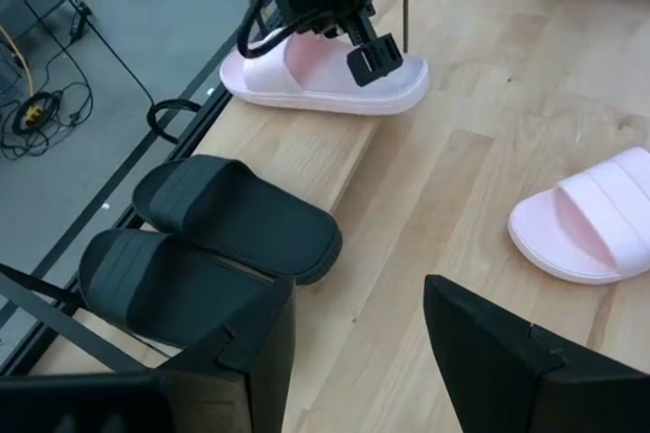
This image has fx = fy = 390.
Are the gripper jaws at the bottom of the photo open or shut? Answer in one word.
Open
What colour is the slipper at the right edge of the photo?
Light pink
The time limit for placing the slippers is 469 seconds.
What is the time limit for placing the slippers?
The time limit is 469 seconds.
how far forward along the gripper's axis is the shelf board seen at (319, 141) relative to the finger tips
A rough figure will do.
Roughly 35 centimeters.
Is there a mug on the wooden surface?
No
